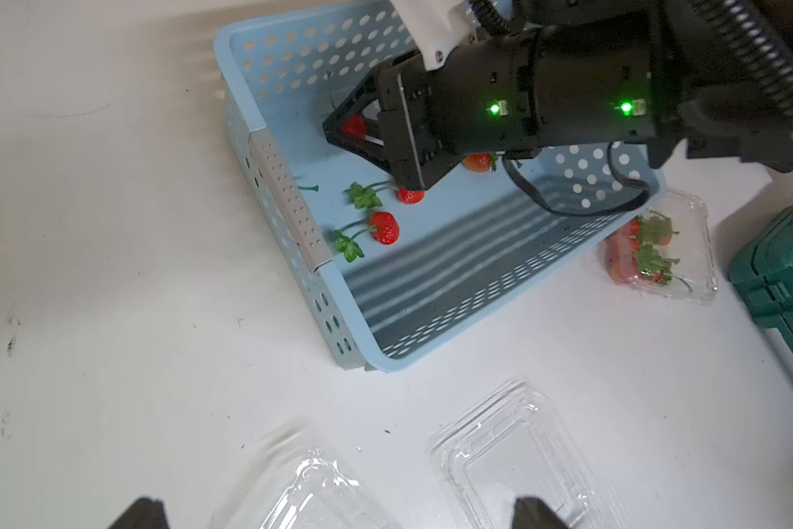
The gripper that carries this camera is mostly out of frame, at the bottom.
Measured from the fingertips, the light blue perforated basket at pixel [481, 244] is 31.7 centimetres away.
Measured from the fingertips, the red strawberry at pixel [385, 230] is 26.2 centimetres away.
